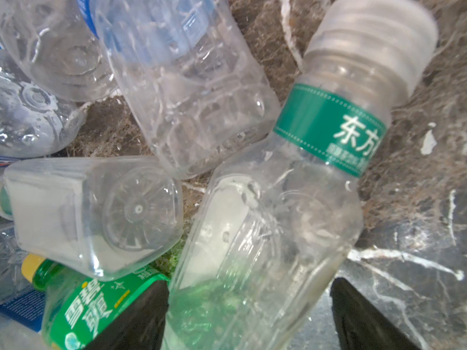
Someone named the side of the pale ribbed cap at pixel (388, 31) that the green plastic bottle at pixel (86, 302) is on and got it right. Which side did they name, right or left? left
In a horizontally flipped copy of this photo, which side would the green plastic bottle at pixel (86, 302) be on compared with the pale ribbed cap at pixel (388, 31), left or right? right
